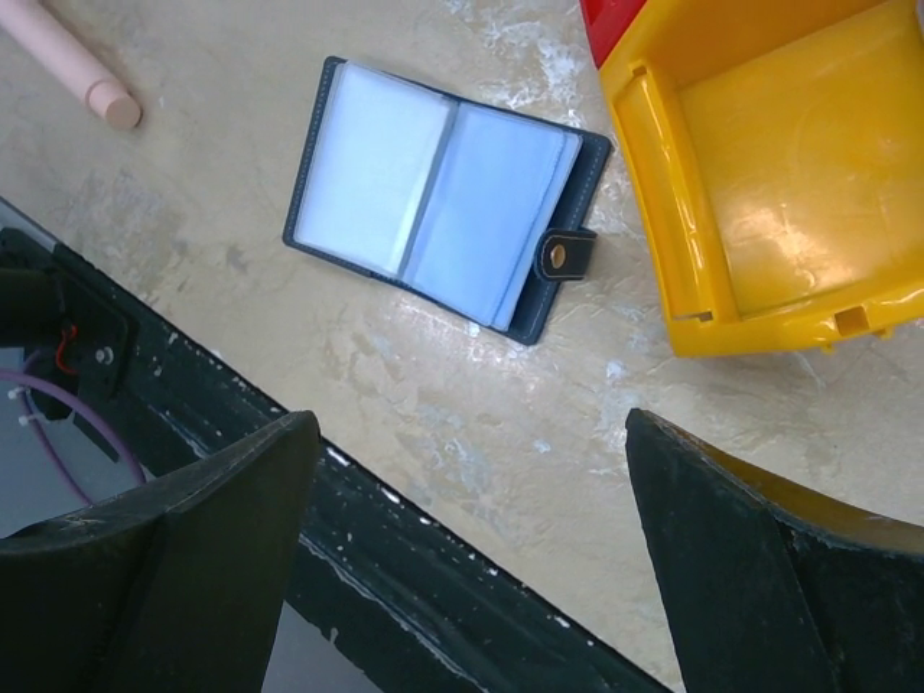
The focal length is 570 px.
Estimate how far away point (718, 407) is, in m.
0.244
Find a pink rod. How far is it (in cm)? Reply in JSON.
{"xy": [94, 93], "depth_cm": 39.2}
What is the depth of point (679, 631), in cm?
11.2
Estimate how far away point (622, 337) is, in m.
0.261
